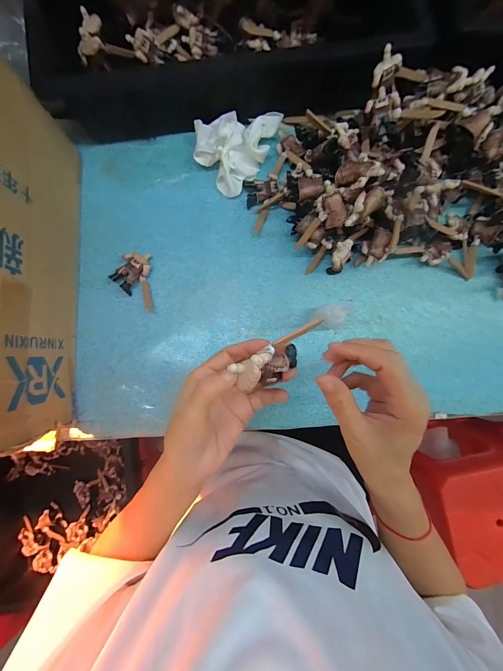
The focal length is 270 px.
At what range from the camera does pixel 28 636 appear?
0.206 m

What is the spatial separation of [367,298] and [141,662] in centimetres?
40.1

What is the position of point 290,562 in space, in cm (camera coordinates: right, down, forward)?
(3.1, 18.3, 21.7)

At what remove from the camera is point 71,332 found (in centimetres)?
35.2

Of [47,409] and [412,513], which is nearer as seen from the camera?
[412,513]

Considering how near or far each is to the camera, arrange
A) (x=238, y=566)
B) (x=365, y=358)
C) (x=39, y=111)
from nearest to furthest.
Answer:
(x=365, y=358), (x=238, y=566), (x=39, y=111)

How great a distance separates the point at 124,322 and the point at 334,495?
356 millimetres

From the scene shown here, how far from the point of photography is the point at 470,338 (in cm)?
37.2

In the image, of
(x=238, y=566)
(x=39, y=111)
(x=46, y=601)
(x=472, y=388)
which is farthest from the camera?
(x=472, y=388)

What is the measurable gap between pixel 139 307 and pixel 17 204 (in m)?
0.157

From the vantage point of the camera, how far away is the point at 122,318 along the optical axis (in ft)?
1.194

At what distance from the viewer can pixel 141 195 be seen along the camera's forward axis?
375 millimetres

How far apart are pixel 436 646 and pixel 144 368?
0.363 m

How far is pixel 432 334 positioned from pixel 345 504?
25.2 cm

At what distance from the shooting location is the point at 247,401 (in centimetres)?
24.6

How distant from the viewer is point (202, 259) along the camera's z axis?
0.371 m

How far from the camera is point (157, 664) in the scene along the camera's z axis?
16.9 cm

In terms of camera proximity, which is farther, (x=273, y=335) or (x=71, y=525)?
(x=71, y=525)

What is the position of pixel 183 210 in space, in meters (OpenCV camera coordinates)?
(-0.095, -0.175, 0.377)

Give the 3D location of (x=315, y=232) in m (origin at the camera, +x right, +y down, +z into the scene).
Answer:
(0.078, -0.126, 0.329)

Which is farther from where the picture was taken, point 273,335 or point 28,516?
point 28,516

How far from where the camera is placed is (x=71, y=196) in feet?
1.154

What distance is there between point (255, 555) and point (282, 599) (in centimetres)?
3.6
